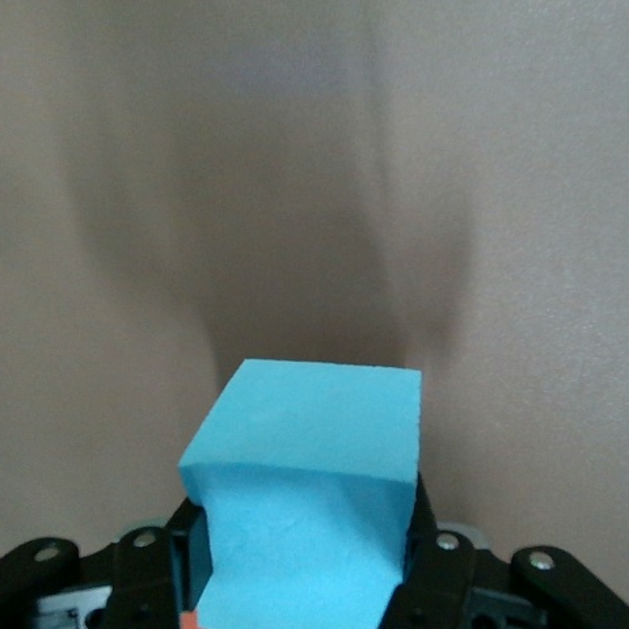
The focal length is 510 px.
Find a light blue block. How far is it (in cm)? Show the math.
Position in the image: (302, 461)
Edge pixels: (189, 494), (414, 494)
Apparent size = 414 − 189 = 225 px
Real size ≈ 5.4 cm
Distance = focal length × real size / apparent size = 510 × 5.4 / 225 = 12.2 cm
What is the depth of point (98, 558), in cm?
11.5
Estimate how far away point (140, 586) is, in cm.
9.2
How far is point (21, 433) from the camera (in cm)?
23.8
